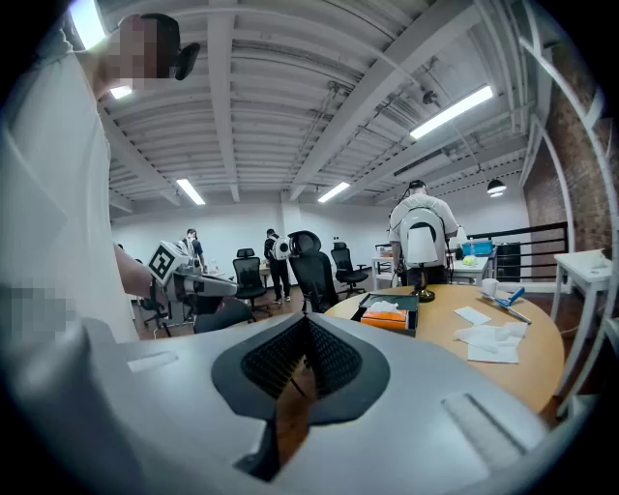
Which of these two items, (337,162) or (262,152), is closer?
(262,152)

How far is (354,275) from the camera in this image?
294.0 cm

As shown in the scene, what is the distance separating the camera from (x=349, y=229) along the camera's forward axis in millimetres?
5390

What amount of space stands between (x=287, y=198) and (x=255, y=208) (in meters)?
1.07

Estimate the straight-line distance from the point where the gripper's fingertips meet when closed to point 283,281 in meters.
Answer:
3.15

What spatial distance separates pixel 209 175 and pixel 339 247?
3600 mm

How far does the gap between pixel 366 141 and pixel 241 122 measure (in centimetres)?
231.3

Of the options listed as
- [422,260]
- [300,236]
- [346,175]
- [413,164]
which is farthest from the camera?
[346,175]

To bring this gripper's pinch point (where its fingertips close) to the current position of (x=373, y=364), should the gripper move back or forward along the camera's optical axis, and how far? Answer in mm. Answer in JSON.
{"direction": "back", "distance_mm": 64}

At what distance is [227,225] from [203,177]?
147.1cm

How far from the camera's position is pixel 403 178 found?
361.0cm

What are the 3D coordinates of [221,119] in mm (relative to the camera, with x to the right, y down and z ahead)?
(-1079, -1555, 1324)

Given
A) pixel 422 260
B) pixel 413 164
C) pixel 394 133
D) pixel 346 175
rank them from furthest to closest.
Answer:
pixel 346 175 → pixel 413 164 → pixel 394 133 → pixel 422 260

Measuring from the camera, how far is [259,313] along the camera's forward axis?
99.39 inches

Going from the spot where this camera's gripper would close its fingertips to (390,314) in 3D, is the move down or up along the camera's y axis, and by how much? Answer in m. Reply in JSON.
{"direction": "down", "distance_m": 0.193}

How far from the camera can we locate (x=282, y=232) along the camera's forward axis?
450.4cm

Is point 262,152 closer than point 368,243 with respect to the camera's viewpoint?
Yes

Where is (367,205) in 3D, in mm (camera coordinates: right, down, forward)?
(2487, -1603, 5784)

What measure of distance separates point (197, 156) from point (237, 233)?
227.6 centimetres

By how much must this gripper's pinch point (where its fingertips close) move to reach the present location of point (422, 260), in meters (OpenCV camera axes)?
(0.576, 0.033, 0.508)

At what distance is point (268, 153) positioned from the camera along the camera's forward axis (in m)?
2.63

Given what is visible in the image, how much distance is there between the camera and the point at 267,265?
10.651 feet

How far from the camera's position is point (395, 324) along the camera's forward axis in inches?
15.49

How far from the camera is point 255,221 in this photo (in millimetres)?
4196

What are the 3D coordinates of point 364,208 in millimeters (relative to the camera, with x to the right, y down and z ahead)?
(2319, -1453, 5710)

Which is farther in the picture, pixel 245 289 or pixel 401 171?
pixel 401 171

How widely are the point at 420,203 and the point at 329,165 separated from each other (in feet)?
9.38
